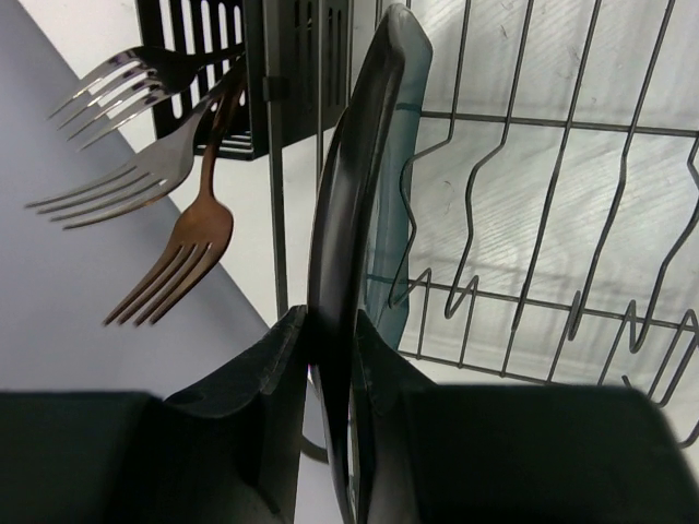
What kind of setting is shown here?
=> It shows a wire dish rack with a cutlery holder attached, over a pale surface.
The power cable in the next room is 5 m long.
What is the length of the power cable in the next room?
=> 5 m
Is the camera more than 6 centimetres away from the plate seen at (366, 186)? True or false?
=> true
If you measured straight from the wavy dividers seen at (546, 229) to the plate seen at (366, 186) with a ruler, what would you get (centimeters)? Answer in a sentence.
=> Going straight from the wavy dividers seen at (546, 229) to the plate seen at (366, 186) covers 21.0 centimetres.
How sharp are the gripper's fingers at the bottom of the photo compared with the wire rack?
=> The gripper's fingers look blurrier than the wire rack.
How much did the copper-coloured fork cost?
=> The photo can't tell.
